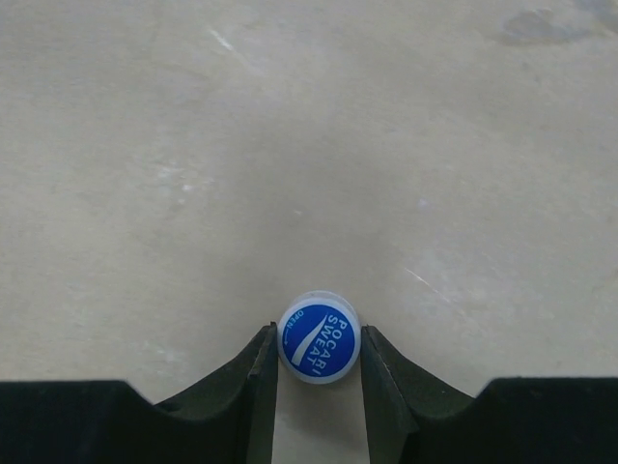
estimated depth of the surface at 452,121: 0.15 meters
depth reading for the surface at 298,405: 0.16 meters
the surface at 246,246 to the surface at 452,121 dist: 0.09 meters
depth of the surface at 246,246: 0.16 meters
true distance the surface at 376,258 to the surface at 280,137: 0.06 meters
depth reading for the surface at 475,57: 0.15 meters
